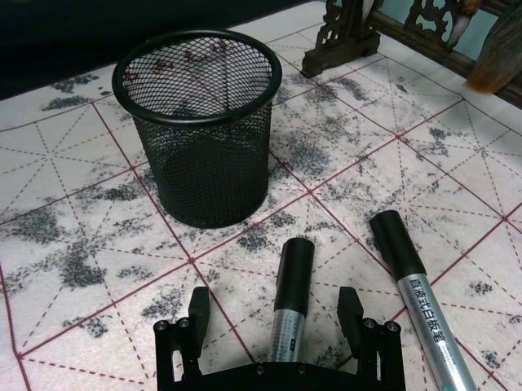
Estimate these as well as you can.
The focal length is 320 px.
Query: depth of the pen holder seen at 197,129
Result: approximately 6 inches
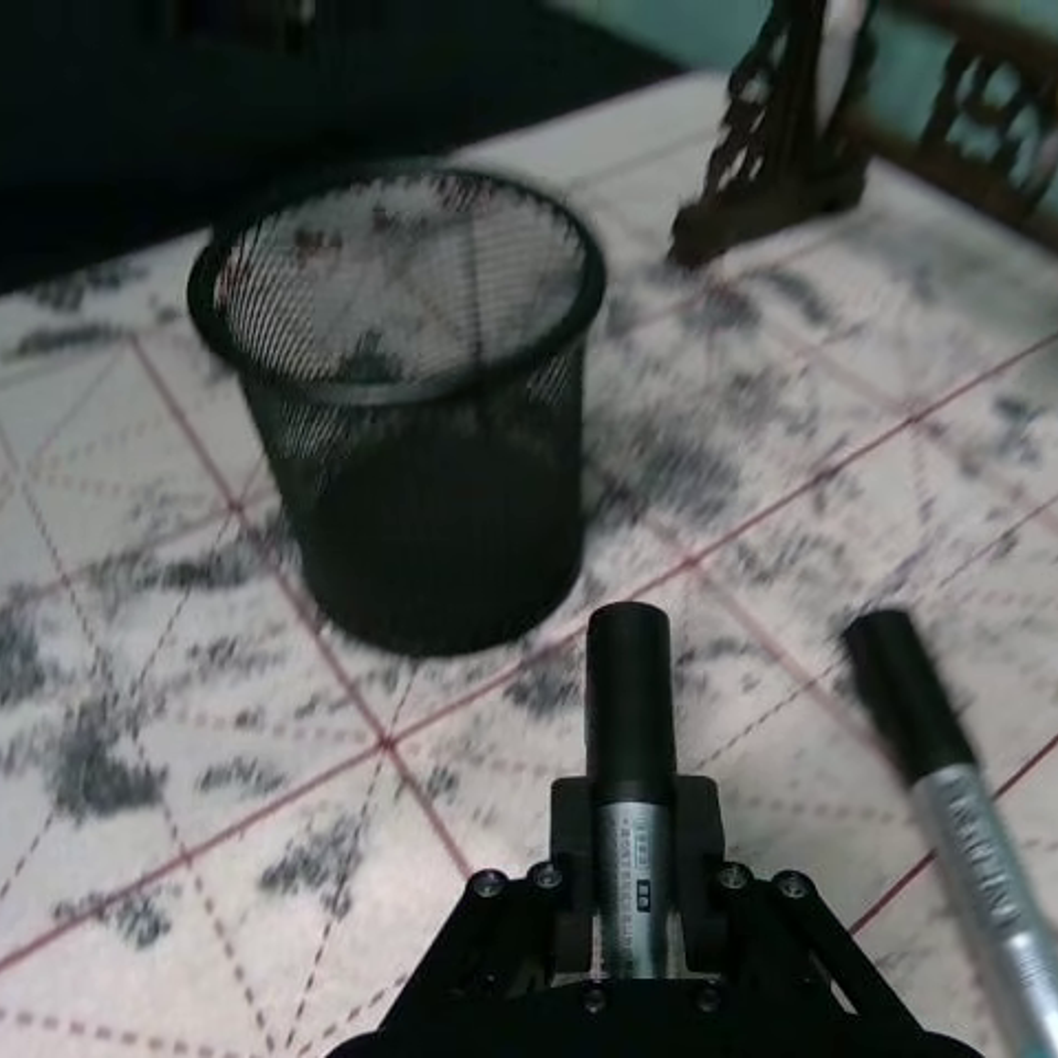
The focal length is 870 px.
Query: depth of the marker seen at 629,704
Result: approximately 7 inches
